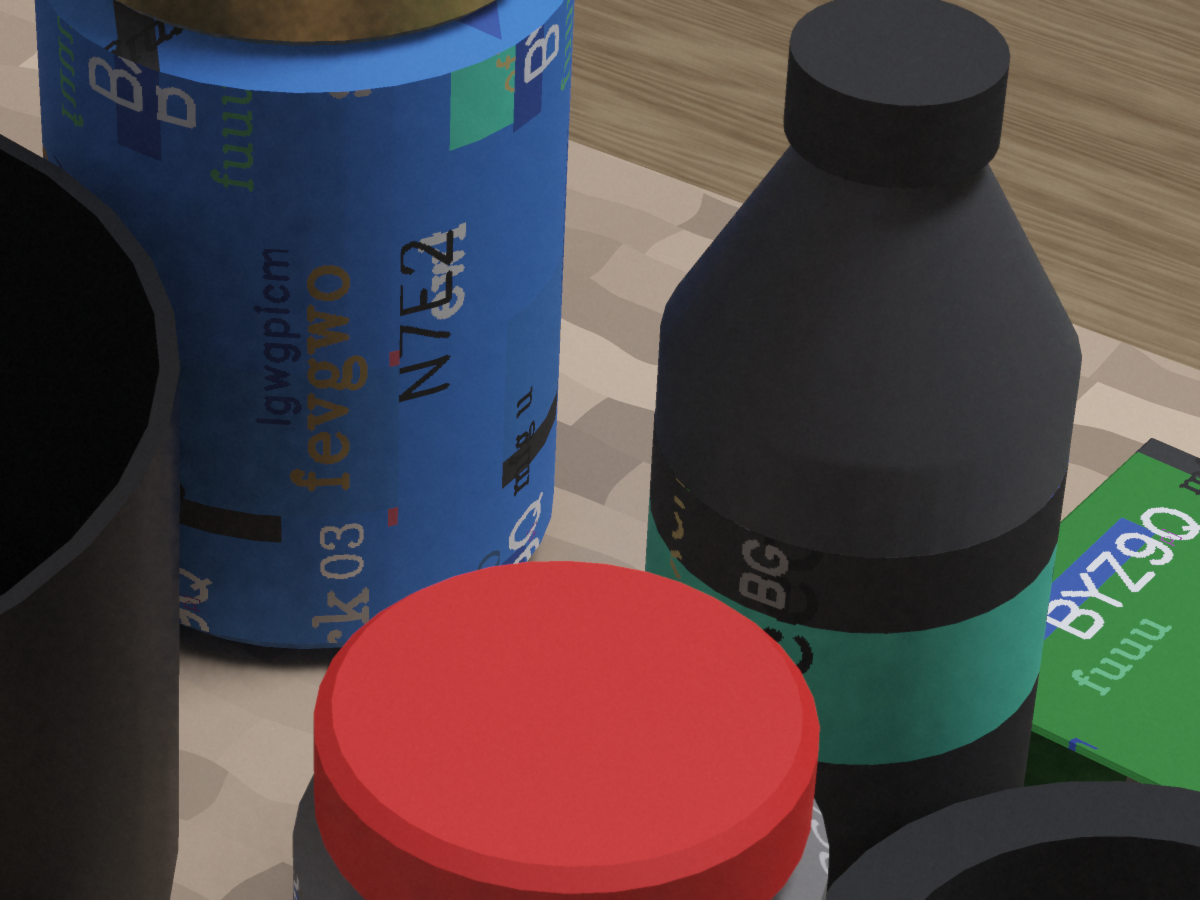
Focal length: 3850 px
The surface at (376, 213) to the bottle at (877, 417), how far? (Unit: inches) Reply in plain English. The vector from the surface at (376, 213) to the bottle at (877, 417) has a length of 4.5 inches.
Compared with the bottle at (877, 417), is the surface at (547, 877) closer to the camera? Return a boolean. True
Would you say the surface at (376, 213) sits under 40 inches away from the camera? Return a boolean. True
